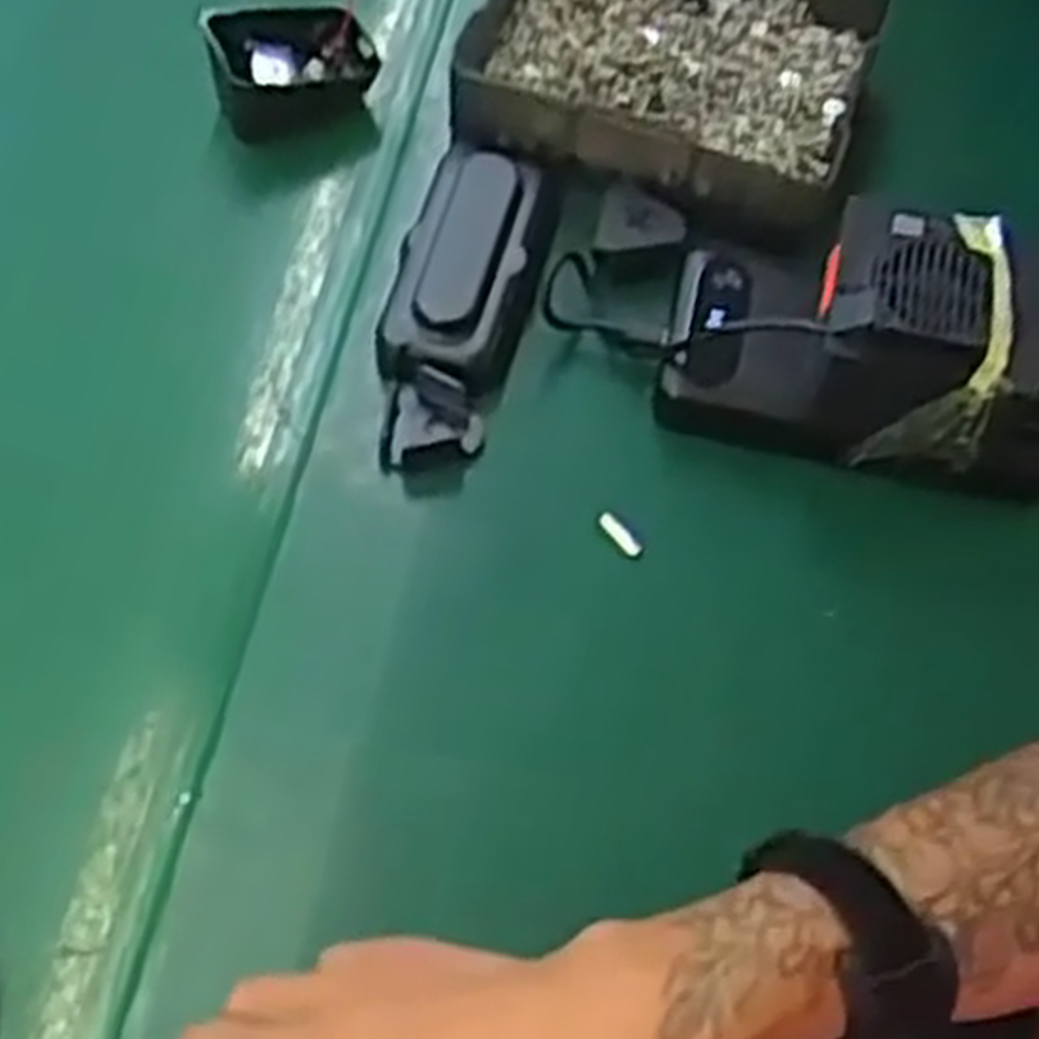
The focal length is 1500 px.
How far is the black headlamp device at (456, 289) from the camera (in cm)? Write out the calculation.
Endpoints: (501, 152), (400, 474)
True span ≈ 13.3 cm
Span in pixels = √((501 - 400)² + (474 - 152)²) = 337 px
Distance from the camera = focal length · true span / span in pixels = 1500 · 13.3 / 337 = 59.2 cm
